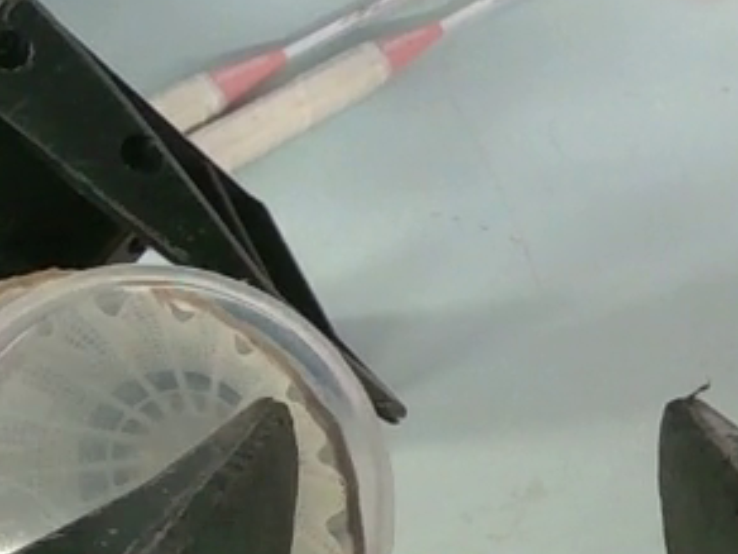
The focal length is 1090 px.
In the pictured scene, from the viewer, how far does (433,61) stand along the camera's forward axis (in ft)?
2.06

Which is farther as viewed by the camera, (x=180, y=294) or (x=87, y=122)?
(x=87, y=122)

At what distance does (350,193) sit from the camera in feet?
1.95

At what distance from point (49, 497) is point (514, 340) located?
17.34 inches

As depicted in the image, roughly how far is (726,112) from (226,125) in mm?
310

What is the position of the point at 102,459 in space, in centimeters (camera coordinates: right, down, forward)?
(-3.9, 2.7, 16.6)

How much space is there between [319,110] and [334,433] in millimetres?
445

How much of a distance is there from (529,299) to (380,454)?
444mm

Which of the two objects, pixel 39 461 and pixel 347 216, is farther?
pixel 347 216

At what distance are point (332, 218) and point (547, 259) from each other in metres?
0.12

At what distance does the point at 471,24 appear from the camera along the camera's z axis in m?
0.64

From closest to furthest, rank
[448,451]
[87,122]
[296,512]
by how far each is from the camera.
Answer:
[296,512], [87,122], [448,451]

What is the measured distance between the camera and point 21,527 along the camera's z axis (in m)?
0.17

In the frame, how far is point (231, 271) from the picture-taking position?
23.8cm

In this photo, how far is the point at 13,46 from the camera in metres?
0.22

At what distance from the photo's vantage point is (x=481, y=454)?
0.56 metres

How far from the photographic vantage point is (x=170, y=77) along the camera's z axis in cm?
59.4

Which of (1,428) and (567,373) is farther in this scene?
(567,373)

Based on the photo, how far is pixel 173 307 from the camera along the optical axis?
16.1 cm

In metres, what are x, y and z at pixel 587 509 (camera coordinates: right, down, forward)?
(0.116, 0.123, 0.566)

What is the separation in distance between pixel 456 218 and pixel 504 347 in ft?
0.25

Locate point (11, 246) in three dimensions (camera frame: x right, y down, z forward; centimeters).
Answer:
(-7.8, -0.7, 25.0)

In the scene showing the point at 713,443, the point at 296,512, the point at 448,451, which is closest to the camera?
the point at 713,443
